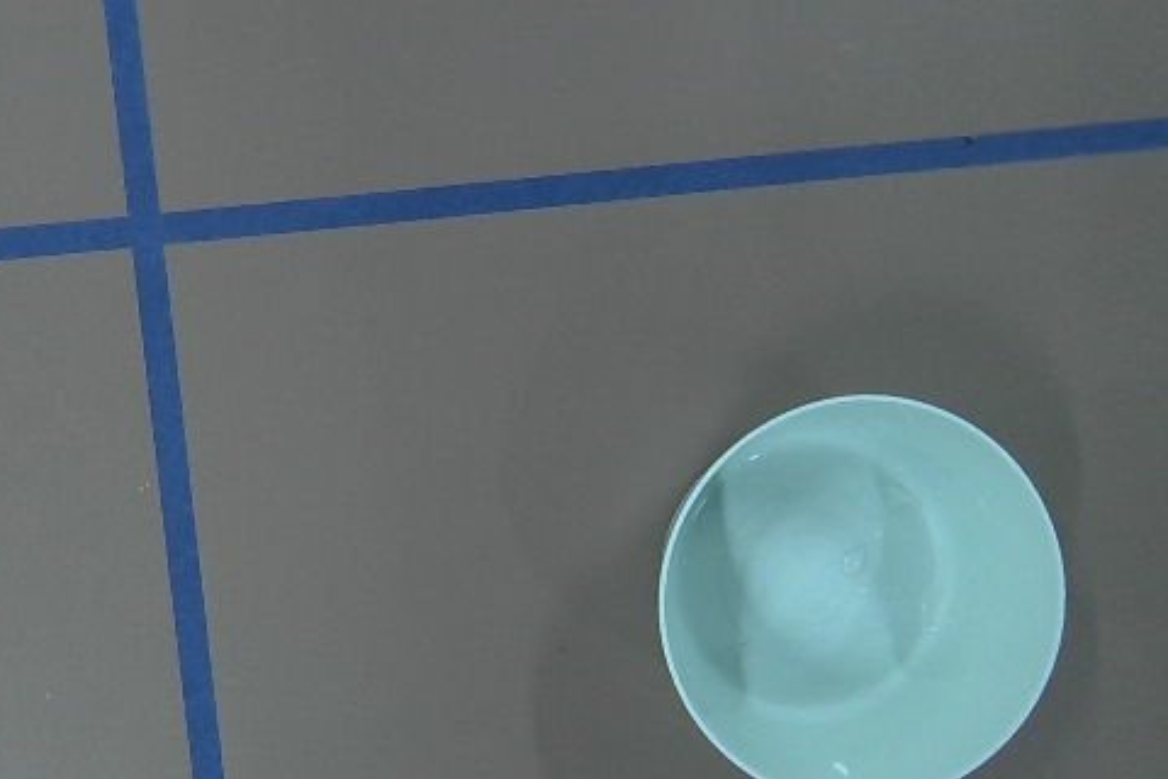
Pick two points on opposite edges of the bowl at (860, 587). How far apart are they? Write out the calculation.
Real size ≈ 12.2 cm
Opposite edges: (660, 600), (1064, 600)
Apparent size = 1064 − 660 = 404 px
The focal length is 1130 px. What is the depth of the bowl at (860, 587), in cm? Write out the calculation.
Distance = focal length × real size ÷ apparent size = 1130 × 12.2 ÷ 404 = 34.1 cm
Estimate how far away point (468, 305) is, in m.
0.368
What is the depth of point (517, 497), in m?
0.372
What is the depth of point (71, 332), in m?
0.363
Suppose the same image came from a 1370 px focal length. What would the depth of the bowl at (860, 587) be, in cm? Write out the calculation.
Distance = focal length × real size ÷ apparent size = 1370 × 12.2 ÷ 404 = 41.4 cm
